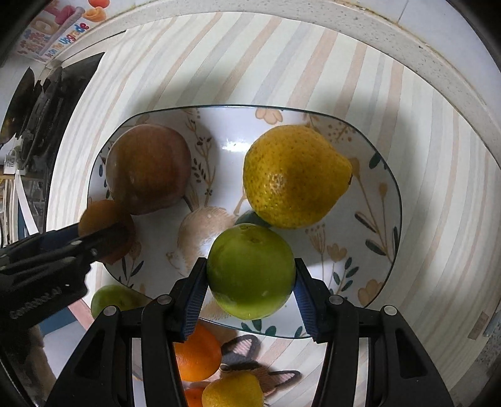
If the aim is to nudge the brown pear so it ends up nearer the yellow lemon, should the gripper contact the brown pear on its right or left side from the camera's perspective?
left

If the brown pear is going to bump into the green fruit near x=250, y=271 by moving sideways, it has to move which way in the picture, right or left?
right

If you were aiming the camera, would you swing it left or right to put the flower-patterned plate near x=369, y=163 dead centre?
right

